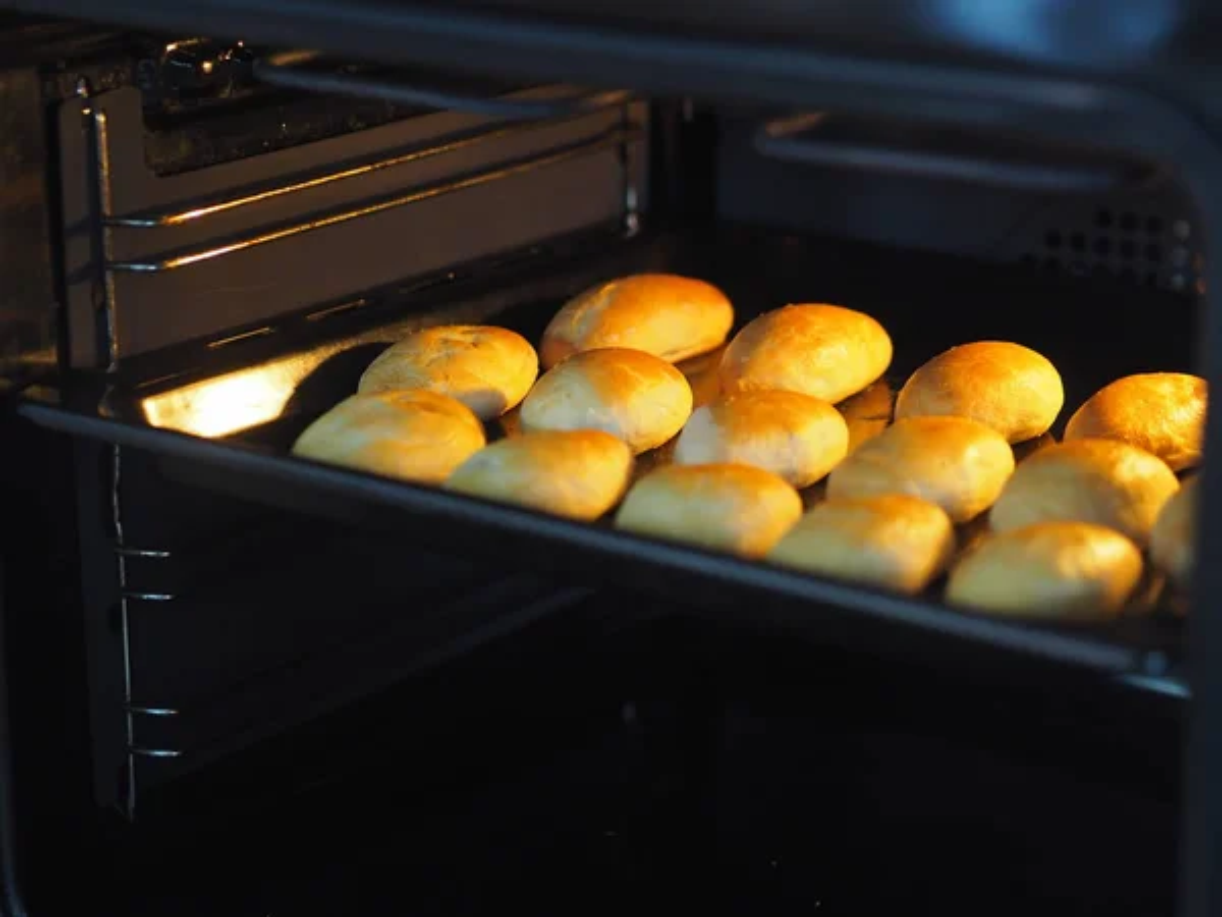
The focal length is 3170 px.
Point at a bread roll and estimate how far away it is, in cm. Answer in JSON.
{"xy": [929, 465], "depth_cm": 134.1}
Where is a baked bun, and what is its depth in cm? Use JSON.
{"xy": [1049, 571], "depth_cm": 121.9}
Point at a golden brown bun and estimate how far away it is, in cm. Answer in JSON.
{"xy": [396, 435], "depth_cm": 137.9}
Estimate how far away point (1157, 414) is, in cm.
140.7
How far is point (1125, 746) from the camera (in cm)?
163.0
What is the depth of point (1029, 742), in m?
1.653
